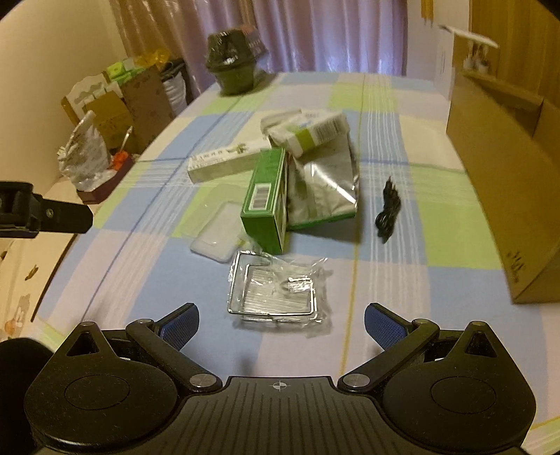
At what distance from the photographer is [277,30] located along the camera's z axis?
1133mm

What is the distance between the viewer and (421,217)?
270mm

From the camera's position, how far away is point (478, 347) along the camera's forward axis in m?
0.07

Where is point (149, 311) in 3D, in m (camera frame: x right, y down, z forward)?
(-0.133, 0.071, 0.241)

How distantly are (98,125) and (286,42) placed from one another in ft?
3.64

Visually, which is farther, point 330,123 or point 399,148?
point 399,148

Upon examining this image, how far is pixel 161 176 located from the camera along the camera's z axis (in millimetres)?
398

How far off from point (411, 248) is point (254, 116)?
0.40 m

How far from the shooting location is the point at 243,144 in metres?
0.37

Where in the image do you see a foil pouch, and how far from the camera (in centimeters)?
[325,189], 25.7 centimeters

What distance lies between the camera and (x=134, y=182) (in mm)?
405

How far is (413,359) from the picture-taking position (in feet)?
0.22

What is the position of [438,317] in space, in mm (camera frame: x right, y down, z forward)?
(142, 67, 196)

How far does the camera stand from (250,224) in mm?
235

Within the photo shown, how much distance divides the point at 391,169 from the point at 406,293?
189 mm

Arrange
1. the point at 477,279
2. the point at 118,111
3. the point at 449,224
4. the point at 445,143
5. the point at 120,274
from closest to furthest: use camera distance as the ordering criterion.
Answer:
the point at 477,279 → the point at 449,224 → the point at 120,274 → the point at 445,143 → the point at 118,111

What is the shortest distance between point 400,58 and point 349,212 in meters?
1.49

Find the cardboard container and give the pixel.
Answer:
(503, 195)

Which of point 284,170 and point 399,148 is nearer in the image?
point 284,170

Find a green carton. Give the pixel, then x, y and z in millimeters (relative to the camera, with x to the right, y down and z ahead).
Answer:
(266, 203), at (-11, -35, 234)

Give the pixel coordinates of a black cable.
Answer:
(387, 210)
